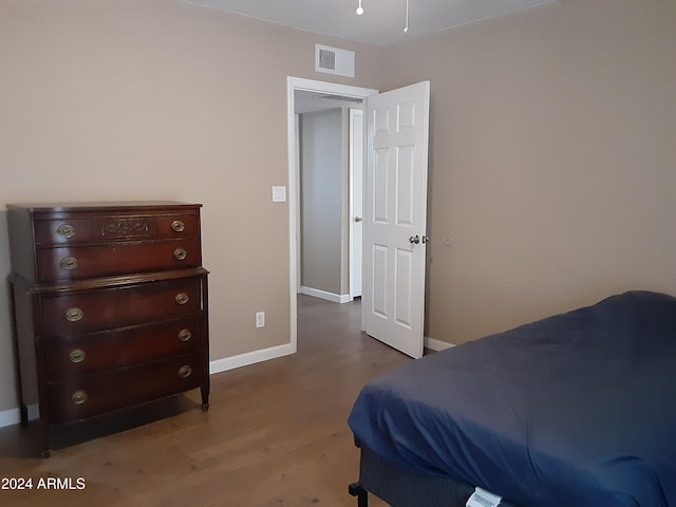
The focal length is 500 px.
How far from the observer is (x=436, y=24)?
12.0ft

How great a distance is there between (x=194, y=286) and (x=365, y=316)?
1989mm

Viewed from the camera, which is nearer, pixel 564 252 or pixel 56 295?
pixel 56 295

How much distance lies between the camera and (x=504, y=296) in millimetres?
3551

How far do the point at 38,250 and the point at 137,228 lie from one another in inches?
18.5

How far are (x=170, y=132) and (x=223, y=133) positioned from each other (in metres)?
0.38

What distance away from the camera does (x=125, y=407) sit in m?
2.66

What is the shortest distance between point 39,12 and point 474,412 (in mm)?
2949

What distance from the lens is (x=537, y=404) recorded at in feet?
5.39

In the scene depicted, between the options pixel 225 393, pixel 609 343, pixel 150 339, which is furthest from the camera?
pixel 225 393

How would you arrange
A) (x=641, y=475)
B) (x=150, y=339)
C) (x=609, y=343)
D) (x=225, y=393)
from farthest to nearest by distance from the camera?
(x=225, y=393) > (x=150, y=339) > (x=609, y=343) > (x=641, y=475)

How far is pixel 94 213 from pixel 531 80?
2.77 metres

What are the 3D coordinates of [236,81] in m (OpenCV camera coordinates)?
(-0.71, -1.20, 3.48)

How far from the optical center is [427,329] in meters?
4.16

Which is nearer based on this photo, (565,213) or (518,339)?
(518,339)

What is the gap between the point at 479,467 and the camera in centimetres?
153

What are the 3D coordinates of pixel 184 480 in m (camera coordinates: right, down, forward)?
(-0.71, 1.05, 2.32)

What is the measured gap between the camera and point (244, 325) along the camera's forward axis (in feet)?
12.2

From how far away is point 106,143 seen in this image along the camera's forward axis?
298cm

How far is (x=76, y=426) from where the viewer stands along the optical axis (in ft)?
9.30

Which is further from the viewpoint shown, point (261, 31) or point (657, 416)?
point (261, 31)

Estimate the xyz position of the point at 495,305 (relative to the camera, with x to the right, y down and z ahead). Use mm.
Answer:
(1143, 378, 3611)
